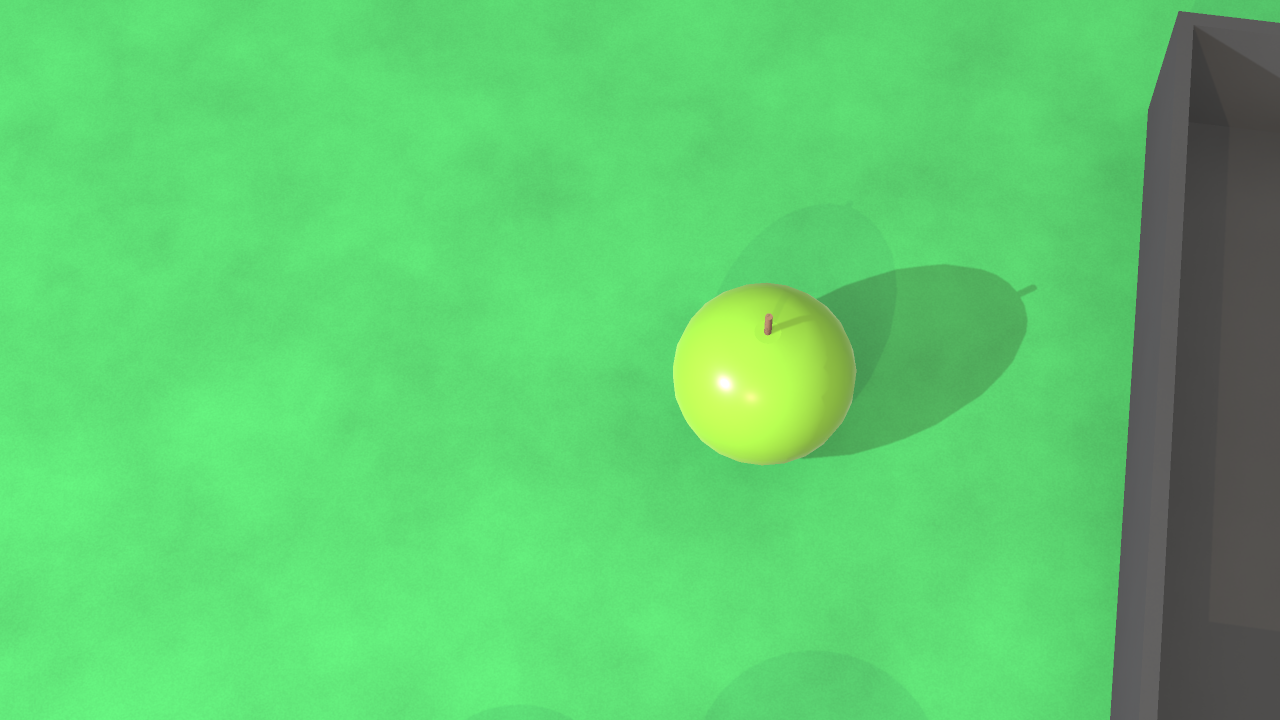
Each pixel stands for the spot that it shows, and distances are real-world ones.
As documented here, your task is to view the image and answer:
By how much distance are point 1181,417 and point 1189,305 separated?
46 mm

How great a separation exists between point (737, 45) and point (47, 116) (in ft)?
0.863

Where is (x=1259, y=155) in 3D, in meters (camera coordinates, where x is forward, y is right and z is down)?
(0.898, 0.230, -0.076)

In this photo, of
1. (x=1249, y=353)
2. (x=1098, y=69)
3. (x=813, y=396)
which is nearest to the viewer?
(x=813, y=396)

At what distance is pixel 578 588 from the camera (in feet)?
2.681

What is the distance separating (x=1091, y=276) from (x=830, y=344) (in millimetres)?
126

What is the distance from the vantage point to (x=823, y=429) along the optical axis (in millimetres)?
808

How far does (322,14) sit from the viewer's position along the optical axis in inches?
36.83

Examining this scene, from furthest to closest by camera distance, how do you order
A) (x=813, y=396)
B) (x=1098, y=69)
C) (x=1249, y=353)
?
(x=1098, y=69)
(x=1249, y=353)
(x=813, y=396)

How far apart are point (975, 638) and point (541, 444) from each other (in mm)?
164

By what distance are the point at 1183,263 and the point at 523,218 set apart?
24.1 centimetres

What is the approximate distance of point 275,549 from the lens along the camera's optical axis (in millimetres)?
825

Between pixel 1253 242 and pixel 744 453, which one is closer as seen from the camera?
pixel 744 453

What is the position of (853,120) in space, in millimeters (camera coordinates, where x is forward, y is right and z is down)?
(910, 80, -90)

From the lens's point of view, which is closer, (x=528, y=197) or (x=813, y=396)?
(x=813, y=396)

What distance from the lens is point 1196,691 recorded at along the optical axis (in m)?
0.795

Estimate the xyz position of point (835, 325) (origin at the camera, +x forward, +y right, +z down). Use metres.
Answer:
(0.812, 0.066, -0.012)

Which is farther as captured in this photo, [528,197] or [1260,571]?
[528,197]

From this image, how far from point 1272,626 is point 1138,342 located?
0.361 ft

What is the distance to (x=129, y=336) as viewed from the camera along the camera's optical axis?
866 millimetres

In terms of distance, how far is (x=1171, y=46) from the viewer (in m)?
0.865

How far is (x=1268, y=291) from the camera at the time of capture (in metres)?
0.869

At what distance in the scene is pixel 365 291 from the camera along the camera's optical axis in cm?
87.5
